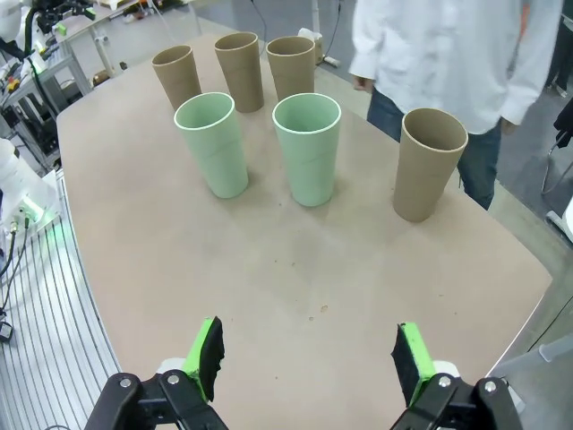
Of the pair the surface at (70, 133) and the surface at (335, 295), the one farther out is the surface at (70, 133).
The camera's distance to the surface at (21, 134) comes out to 177.0 cm.
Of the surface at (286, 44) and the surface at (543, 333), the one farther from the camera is the surface at (543, 333).
